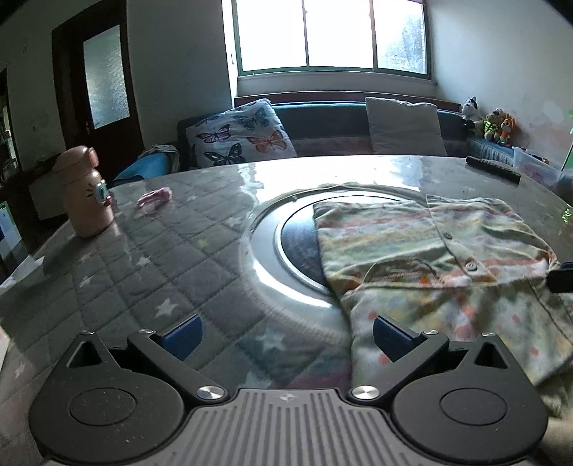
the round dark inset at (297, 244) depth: 31 centimeters
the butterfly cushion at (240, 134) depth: 152 centimeters
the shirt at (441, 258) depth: 26 centimeters
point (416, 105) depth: 158 centimeters
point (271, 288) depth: 25 centimeters
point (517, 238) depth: 27 centimeters
